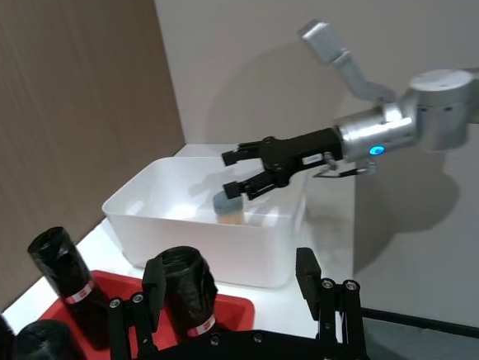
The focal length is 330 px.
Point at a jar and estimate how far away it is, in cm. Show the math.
Location: (227, 207)
Edges: (213, 208), (243, 208)
Apparent span = 243 - 213 = 30 px
True span ≈ 4.8 cm
Depth = focal length × true span / apparent span = 330 × 4.8 / 30 = 52.8 cm
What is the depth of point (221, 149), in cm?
92.9
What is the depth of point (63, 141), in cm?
59.4
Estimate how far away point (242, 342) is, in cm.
13.0
